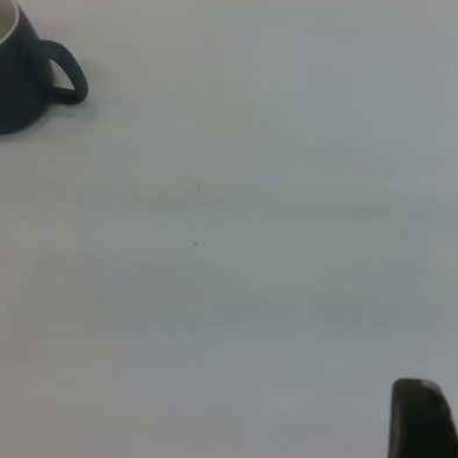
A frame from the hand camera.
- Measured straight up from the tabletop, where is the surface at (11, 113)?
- around 2.4 cm
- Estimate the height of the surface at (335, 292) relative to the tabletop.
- around 0.0 cm
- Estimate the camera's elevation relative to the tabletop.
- around 46.3 cm
